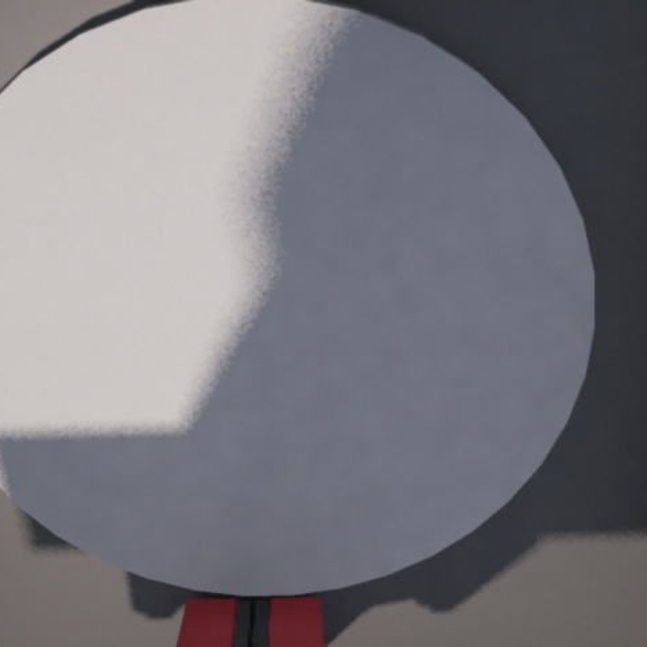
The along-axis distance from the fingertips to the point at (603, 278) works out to five millimetres.
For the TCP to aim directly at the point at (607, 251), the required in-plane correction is forty-eight millimetres right and sixty-six millimetres up.
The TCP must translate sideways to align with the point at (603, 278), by forty-eight millimetres right.
